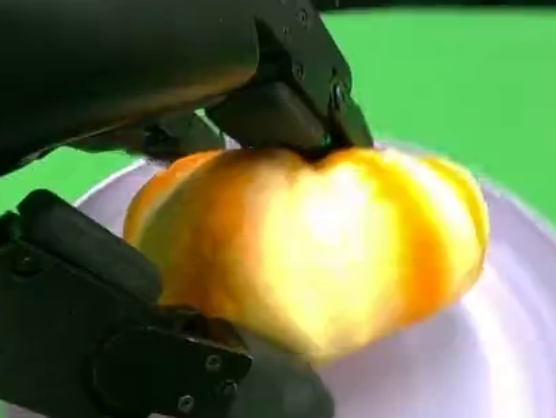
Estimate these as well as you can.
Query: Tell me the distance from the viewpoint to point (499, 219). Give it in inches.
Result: approx. 8.9 inches
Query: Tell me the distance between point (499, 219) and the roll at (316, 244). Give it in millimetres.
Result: approx. 135 millimetres
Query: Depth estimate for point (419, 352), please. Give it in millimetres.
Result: approx. 188 millimetres
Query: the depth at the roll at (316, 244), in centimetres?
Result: approx. 12.1 centimetres
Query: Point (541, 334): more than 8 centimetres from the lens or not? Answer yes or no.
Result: yes
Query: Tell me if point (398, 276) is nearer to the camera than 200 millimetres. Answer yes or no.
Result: yes
